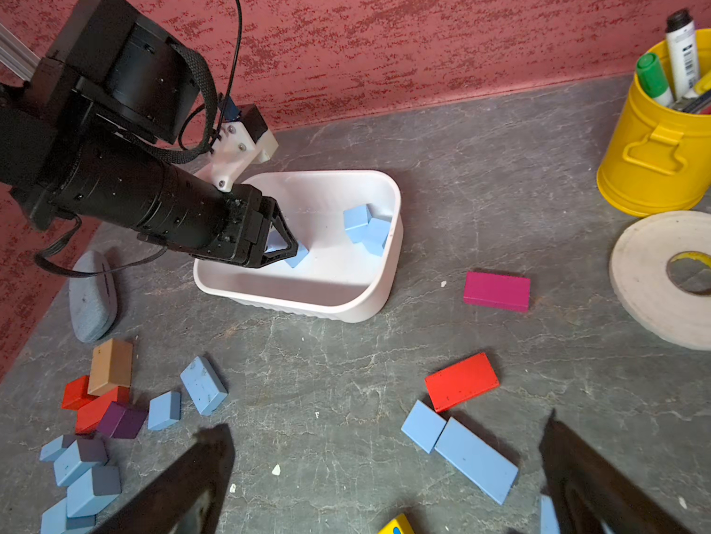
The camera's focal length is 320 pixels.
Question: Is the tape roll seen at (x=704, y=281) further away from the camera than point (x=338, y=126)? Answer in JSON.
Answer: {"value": false}

